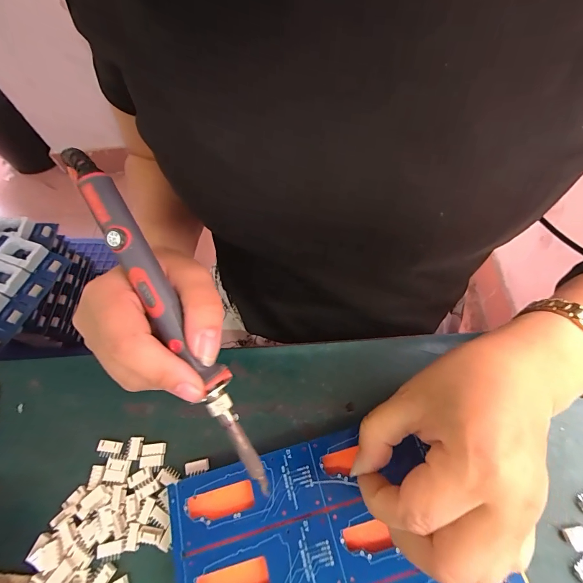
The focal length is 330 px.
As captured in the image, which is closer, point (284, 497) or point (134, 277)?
point (134, 277)

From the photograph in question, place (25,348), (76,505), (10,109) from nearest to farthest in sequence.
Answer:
(76,505), (25,348), (10,109)

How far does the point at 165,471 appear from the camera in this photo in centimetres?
23.1

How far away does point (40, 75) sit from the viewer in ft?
3.88

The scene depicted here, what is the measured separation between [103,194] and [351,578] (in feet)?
0.82

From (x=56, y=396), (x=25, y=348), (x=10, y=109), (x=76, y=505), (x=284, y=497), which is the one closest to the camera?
(x=284, y=497)

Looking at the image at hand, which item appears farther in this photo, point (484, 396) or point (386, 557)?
point (386, 557)

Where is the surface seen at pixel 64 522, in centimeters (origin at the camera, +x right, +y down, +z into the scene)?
(-15.0, 15.3, 21.6)

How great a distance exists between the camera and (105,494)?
0.22m

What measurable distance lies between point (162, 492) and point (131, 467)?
0.101 ft

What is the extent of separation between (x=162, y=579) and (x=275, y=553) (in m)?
0.08

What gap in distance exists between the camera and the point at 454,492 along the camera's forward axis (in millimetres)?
134

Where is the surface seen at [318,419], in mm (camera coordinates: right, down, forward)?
(20, 97, 248)

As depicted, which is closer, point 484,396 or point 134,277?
point 484,396

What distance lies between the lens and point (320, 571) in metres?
0.19

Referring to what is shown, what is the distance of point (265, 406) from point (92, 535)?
0.14 metres

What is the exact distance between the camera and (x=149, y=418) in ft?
0.83

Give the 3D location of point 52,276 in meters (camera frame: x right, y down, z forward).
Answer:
(-0.345, -0.022, 0.472)

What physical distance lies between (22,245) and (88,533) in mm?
428

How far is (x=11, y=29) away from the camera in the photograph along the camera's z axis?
42.05 inches

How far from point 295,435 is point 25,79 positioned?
1.56 m

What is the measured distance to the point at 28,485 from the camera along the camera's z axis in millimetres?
233

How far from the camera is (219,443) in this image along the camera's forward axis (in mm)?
243
